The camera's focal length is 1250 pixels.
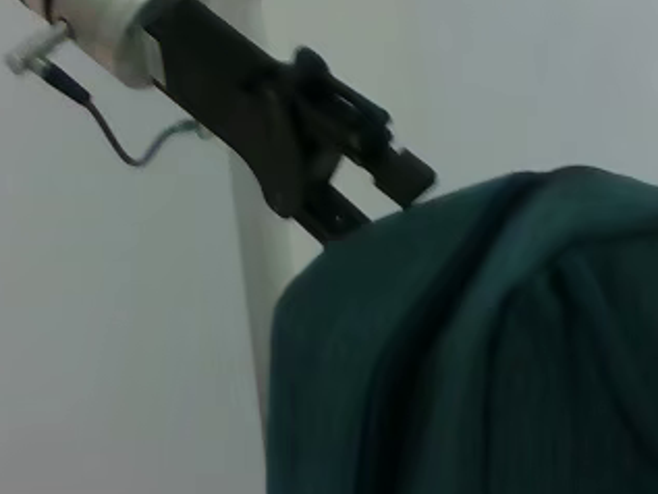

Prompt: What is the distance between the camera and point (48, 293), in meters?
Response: 1.47 m

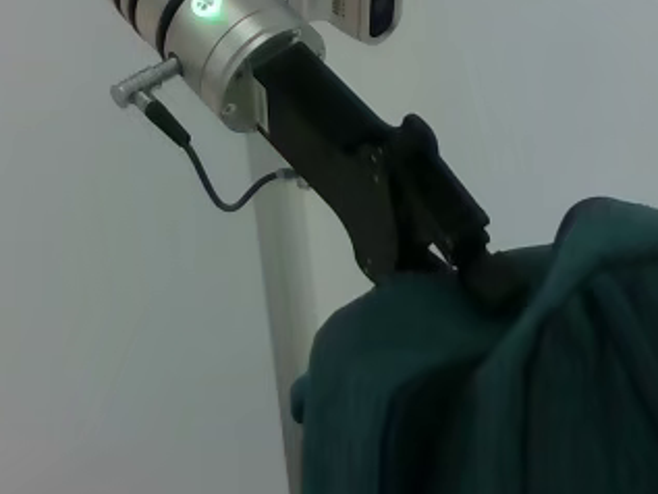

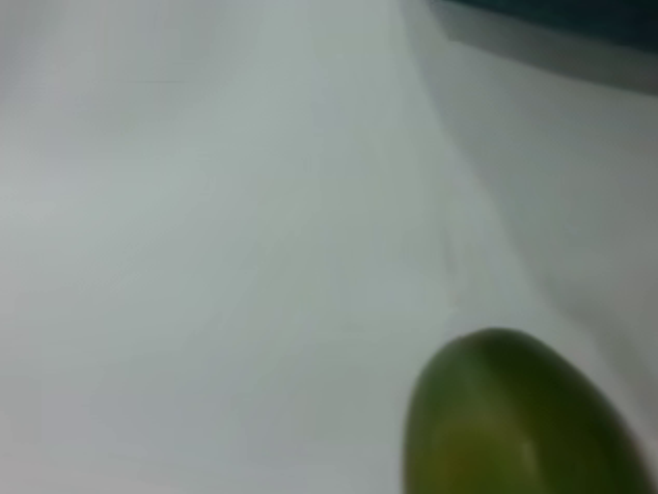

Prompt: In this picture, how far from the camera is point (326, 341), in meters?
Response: 0.25 m

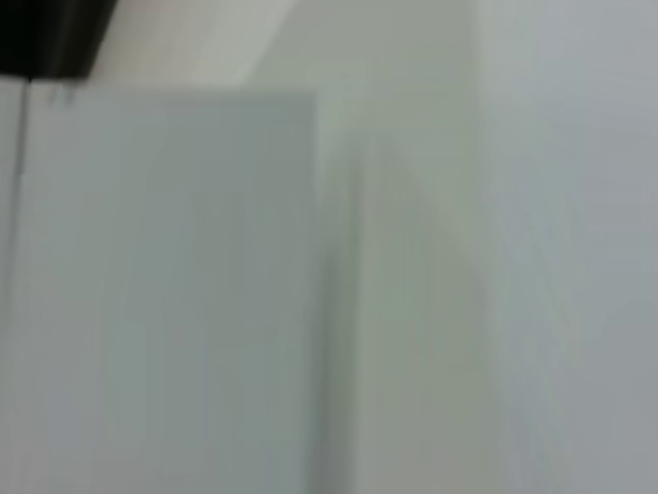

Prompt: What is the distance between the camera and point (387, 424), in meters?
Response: 1.26 m

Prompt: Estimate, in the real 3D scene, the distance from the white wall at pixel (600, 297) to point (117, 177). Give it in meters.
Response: 0.77 m

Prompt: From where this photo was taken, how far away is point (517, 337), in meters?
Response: 1.01 m

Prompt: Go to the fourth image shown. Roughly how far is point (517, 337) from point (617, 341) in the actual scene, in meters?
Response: 0.14 m

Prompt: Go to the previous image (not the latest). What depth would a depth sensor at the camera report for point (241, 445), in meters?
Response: 0.24 m

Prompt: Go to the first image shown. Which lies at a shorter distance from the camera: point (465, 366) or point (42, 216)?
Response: point (465, 366)

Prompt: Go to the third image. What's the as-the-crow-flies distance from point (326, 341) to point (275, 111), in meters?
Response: 0.05 m

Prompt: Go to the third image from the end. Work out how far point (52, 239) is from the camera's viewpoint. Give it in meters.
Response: 1.45 m

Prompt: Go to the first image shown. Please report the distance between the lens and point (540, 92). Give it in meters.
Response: 0.89 m

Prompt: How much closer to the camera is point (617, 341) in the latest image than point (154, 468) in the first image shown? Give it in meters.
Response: 0.65 m

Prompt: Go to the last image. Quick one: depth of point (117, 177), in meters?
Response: 1.52 m

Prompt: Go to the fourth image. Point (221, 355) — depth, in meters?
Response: 1.46 m

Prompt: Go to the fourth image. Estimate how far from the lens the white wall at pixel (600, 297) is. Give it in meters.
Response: 0.91 m

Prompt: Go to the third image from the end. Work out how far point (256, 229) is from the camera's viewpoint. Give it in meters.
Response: 1.50 m

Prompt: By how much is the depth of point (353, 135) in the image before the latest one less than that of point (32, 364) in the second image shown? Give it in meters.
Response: 1.21 m

